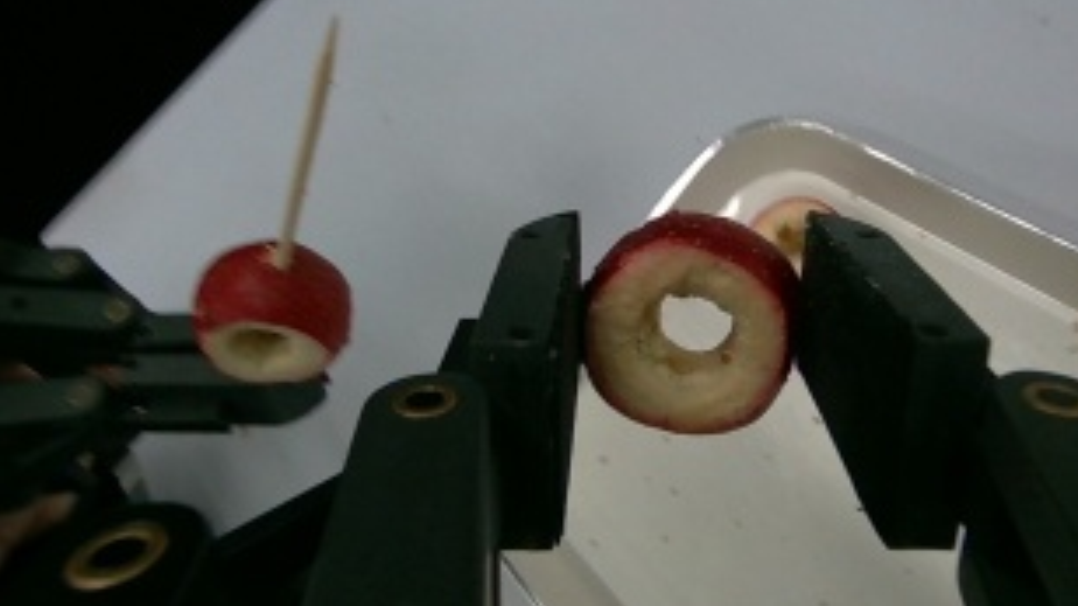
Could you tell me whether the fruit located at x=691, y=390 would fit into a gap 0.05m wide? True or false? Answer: True.
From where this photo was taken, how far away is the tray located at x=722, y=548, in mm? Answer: Estimated at 195mm.
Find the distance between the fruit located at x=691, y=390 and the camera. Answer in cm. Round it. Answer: I'd estimate 8cm.
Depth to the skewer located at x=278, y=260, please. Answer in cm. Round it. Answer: Maybe 15cm.
